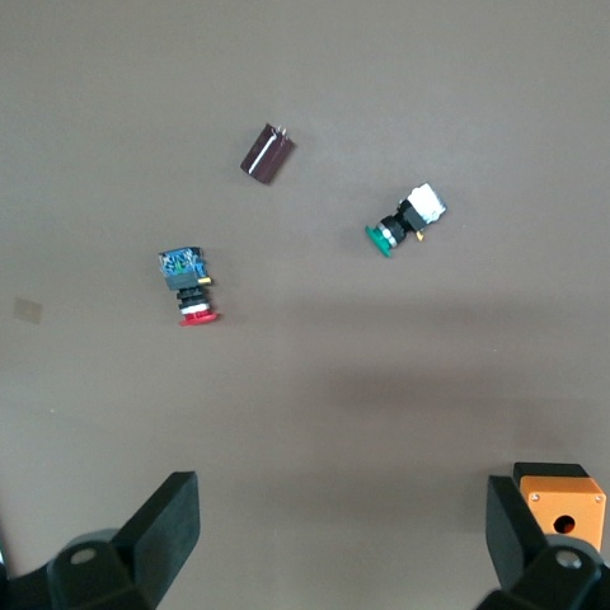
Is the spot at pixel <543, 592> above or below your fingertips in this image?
below
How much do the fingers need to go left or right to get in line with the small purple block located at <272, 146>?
9.0 cm to the left
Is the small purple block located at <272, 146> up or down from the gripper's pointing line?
up
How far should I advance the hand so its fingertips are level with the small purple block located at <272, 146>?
33.7 cm
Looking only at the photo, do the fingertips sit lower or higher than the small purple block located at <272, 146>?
lower
